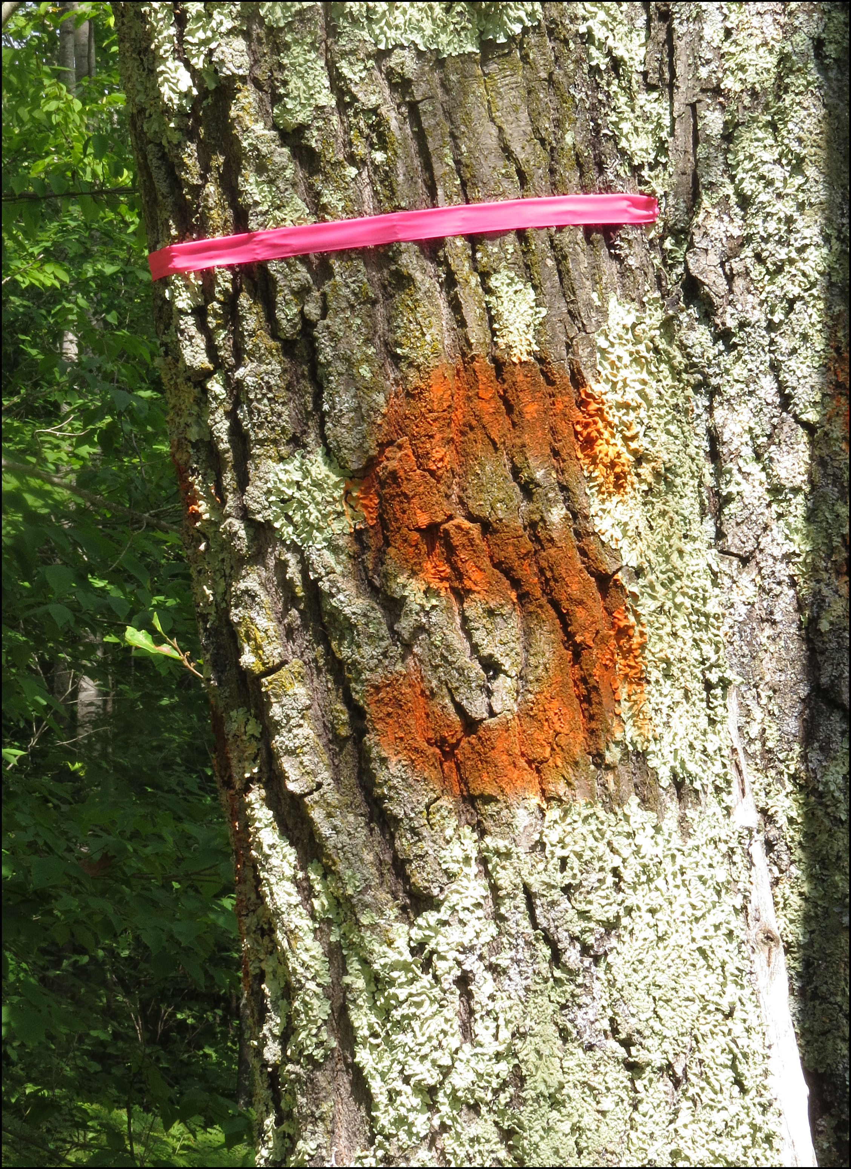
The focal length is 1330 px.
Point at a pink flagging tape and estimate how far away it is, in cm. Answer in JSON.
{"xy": [400, 229], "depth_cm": 110.4}
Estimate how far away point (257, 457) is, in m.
1.141
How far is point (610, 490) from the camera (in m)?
1.155
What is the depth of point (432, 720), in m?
1.101
